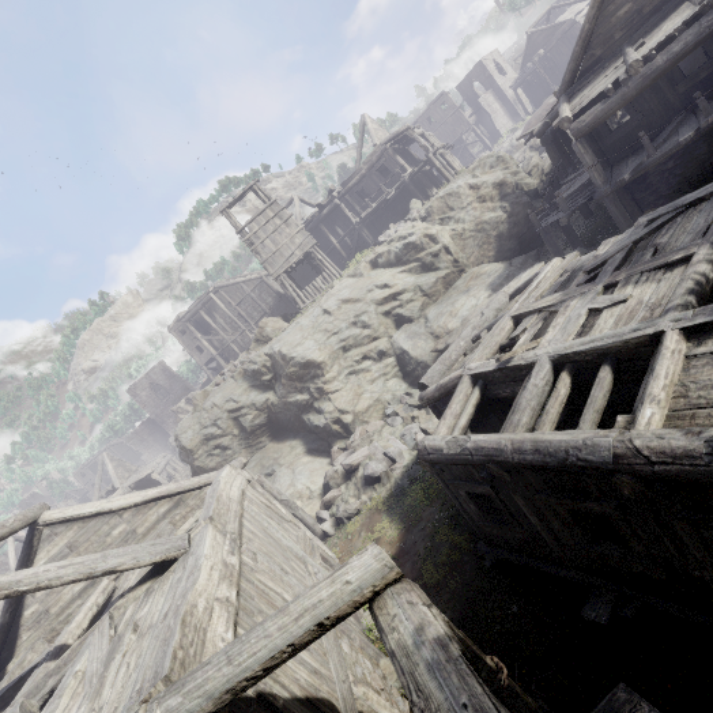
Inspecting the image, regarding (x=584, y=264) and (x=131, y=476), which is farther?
(x=131, y=476)

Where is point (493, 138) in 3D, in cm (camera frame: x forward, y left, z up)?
(7451, -2299, 3677)

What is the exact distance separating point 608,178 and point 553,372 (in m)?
11.3

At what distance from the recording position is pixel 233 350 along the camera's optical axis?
48.1 metres

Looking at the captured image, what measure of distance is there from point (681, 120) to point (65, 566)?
20509mm

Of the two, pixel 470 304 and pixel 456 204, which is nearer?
pixel 470 304

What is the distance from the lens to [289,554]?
10693mm

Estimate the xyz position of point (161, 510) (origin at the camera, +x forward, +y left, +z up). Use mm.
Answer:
(12409, 5647, -4462)

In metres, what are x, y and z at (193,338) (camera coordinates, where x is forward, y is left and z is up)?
(51.37, 19.29, 2.17)

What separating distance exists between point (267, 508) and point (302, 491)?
5587mm

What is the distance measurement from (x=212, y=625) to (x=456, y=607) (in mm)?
5967

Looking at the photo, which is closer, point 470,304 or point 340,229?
point 470,304

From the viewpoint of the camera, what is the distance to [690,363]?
565 centimetres

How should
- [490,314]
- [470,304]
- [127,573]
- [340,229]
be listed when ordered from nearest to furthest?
1. [127,573]
2. [490,314]
3. [470,304]
4. [340,229]

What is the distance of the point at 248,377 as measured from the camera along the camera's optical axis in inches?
914

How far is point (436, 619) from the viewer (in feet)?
12.3

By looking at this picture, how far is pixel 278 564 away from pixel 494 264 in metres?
18.7

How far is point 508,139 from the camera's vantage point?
52.9 metres

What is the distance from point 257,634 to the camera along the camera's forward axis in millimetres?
3971

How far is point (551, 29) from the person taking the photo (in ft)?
172

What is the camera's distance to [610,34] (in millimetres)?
15237

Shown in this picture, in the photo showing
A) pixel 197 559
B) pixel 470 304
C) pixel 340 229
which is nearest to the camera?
pixel 197 559

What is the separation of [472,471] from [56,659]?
9.32 m
